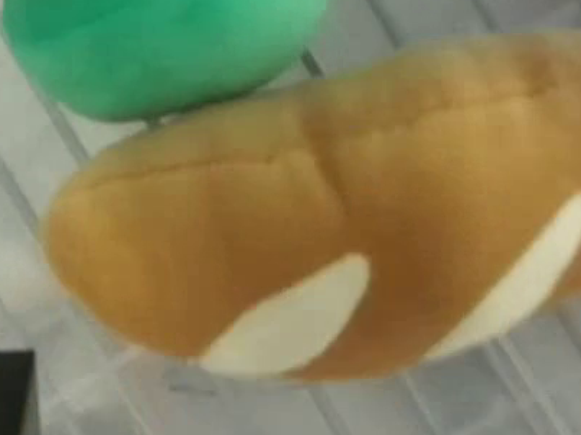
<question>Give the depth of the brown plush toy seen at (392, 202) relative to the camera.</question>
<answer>Roughly 20.2 cm</answer>
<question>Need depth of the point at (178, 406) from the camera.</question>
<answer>Roughly 27.7 cm</answer>
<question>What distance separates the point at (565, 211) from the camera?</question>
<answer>Roughly 20.7 cm</answer>
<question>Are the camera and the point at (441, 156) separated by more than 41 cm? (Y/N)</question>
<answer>N</answer>
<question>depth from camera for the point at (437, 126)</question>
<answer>Roughly 20.1 cm</answer>
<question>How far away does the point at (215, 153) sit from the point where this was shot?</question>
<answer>Roughly 20.8 cm</answer>
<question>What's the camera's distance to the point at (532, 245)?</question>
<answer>Roughly 20.7 cm</answer>
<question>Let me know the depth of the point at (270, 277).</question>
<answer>Roughly 20.6 cm</answer>
